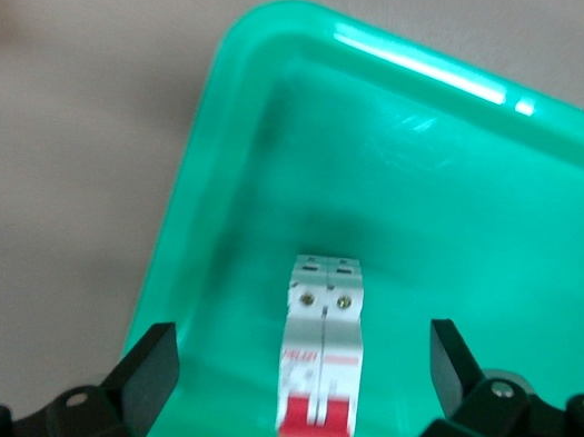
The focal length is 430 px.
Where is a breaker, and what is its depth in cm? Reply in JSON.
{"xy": [324, 349], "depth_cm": 18.5}
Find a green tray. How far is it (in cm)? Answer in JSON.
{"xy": [507, 238], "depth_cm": 23.9}
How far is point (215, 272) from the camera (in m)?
0.25
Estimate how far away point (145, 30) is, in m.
0.22
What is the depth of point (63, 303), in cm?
25.2
